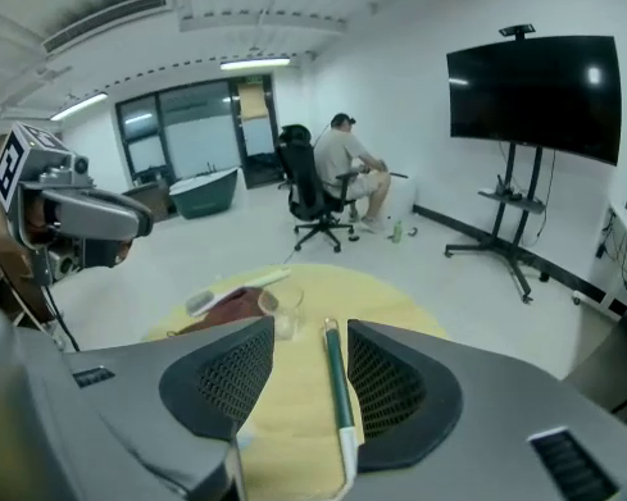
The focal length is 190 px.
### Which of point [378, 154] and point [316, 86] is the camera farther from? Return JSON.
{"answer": "point [316, 86]"}

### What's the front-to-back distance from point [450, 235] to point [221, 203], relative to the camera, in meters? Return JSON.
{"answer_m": 1.92}

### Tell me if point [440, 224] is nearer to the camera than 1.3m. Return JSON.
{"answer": false}

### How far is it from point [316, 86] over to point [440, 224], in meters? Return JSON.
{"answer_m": 5.63}

